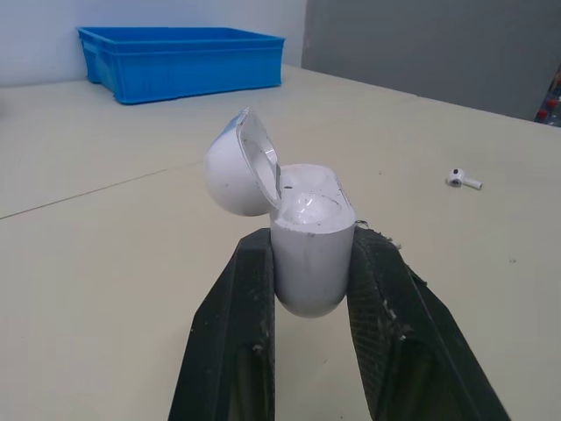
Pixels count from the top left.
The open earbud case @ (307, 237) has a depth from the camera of 7.5 centimeters.
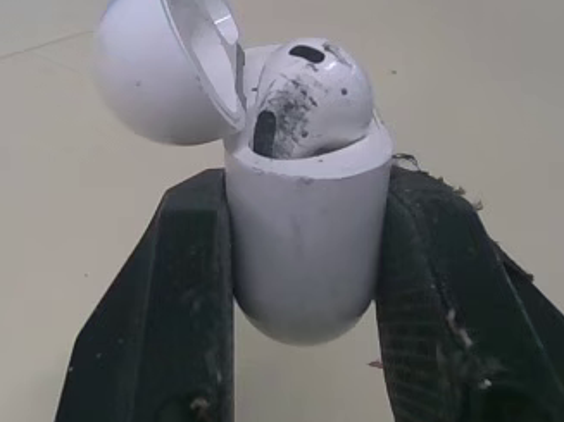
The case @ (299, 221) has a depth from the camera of 7.6 centimeters.
